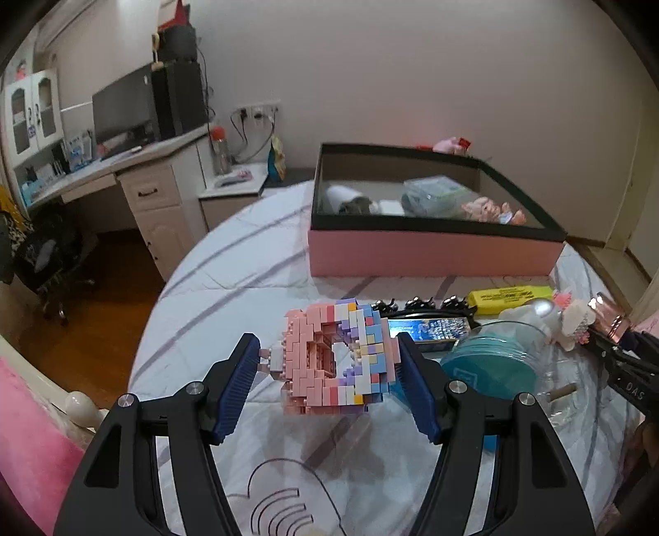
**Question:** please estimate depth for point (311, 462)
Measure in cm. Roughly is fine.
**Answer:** 11 cm

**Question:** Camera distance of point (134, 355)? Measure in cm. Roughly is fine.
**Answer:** 89 cm

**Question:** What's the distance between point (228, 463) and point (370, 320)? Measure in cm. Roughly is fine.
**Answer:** 11 cm

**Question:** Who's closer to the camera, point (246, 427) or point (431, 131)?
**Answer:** Point (246, 427)

